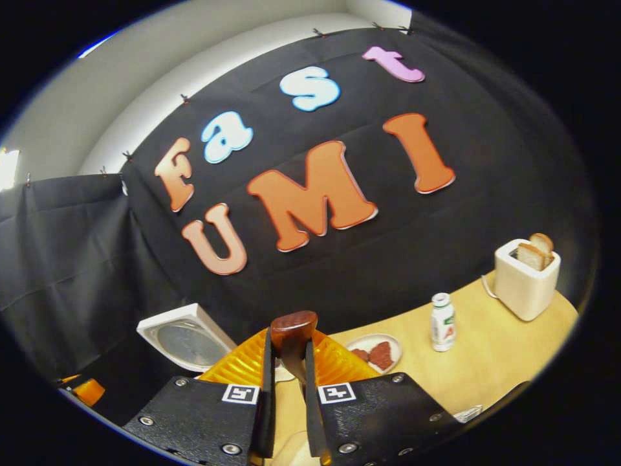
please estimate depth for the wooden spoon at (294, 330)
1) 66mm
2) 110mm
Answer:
2)
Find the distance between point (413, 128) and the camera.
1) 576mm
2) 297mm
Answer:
1)
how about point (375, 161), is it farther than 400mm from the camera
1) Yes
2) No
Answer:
1)
